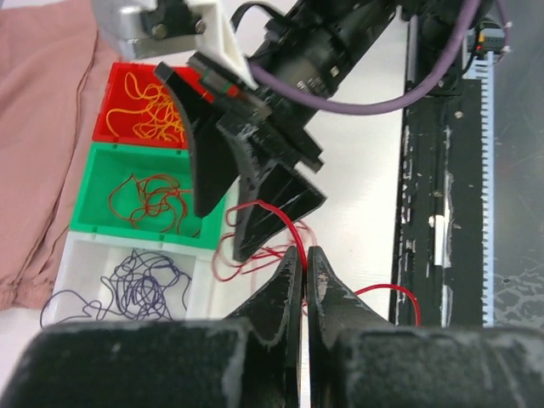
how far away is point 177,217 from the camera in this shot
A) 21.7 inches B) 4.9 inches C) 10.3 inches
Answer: A
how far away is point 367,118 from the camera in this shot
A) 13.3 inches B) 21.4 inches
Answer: B
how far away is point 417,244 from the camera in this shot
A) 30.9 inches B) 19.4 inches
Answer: B
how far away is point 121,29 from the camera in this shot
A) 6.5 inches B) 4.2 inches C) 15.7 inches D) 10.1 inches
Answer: A
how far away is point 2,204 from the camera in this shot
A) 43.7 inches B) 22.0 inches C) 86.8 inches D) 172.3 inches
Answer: B
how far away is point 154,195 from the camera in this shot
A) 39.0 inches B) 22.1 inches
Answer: B
